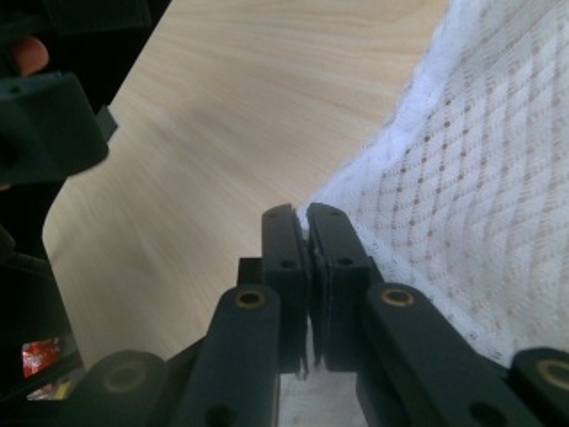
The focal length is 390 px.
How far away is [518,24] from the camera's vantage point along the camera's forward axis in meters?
0.11

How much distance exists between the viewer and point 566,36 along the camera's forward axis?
0.344 feet

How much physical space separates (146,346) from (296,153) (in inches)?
4.72

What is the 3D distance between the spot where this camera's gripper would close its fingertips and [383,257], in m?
0.03

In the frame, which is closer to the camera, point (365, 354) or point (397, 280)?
point (365, 354)

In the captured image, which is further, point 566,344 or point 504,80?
point 504,80

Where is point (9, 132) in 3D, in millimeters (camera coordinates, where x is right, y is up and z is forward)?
(-59, 17, 80)

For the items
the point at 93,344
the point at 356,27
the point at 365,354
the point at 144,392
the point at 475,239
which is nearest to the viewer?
the point at 144,392

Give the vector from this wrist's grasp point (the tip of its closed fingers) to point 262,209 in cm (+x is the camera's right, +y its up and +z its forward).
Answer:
(-1.4, 1.0, 5.7)

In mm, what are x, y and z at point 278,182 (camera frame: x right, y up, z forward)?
(-3, 14, 169)

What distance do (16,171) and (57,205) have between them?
27.7cm

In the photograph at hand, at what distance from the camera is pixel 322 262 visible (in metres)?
0.08

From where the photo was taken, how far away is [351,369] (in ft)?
0.26

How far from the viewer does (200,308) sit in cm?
17.4

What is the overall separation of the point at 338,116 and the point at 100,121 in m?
0.24

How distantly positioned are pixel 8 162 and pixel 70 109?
1.8cm

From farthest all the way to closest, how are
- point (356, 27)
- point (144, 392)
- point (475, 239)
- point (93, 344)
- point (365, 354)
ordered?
point (93, 344) > point (356, 27) > point (475, 239) > point (365, 354) > point (144, 392)

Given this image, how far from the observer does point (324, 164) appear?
0.513 feet

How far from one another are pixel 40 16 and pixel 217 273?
12.7 cm

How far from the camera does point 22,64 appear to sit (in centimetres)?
15.2

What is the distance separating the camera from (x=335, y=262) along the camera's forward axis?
7.6 cm

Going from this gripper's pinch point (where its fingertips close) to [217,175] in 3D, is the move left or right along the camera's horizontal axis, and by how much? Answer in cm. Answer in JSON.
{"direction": "left", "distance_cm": 3.8}

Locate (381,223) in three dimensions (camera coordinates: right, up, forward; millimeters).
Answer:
(31, -3, 128)

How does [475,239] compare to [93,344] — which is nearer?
[475,239]

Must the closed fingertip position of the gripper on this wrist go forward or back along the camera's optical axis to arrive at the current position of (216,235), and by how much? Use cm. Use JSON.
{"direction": "forward", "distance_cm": 7.1}

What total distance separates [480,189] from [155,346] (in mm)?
156

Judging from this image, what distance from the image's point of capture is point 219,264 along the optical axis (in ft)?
0.57
